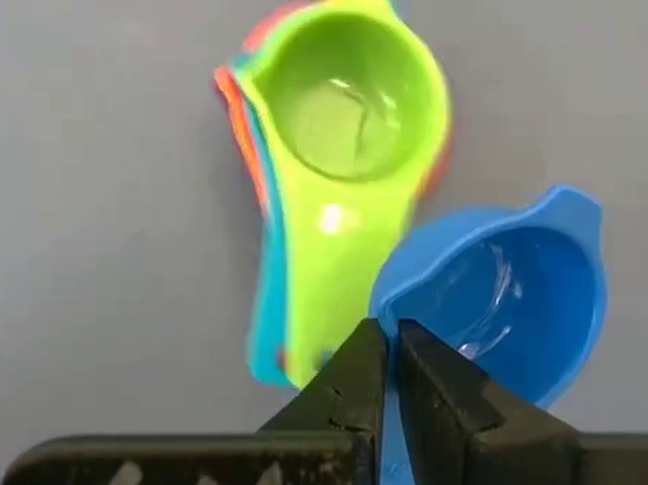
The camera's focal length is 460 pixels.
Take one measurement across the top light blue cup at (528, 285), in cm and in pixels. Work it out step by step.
Actual size ≈ 5.4 cm
Endpoints: (408, 236), (603, 316)
Apparent size = √((603 - 408)² + (316 - 236)²) = 211 px
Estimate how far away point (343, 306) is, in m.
0.162
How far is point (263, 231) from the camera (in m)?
0.209
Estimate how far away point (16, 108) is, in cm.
18.8
